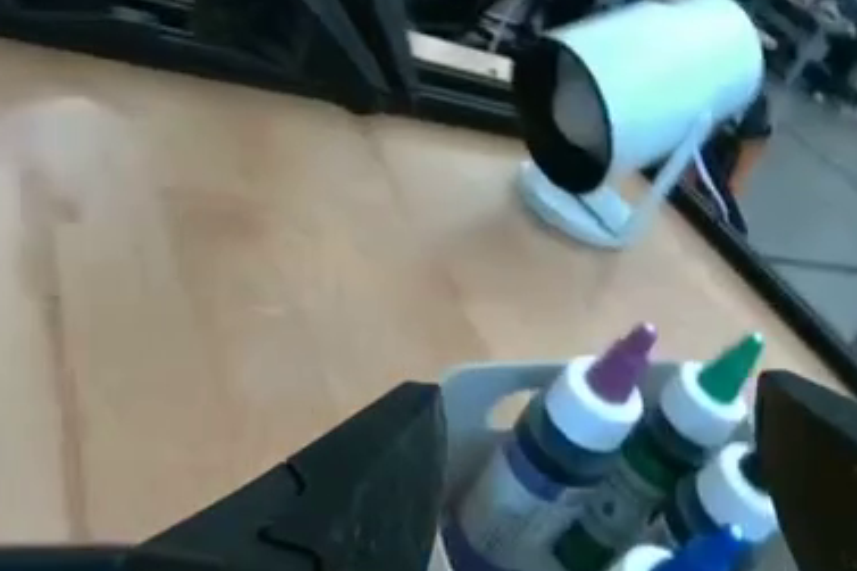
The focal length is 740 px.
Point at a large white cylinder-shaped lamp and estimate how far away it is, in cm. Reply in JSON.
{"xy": [644, 73], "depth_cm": 46.7}
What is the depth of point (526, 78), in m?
0.506
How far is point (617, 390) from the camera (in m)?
0.221
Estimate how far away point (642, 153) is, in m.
0.487
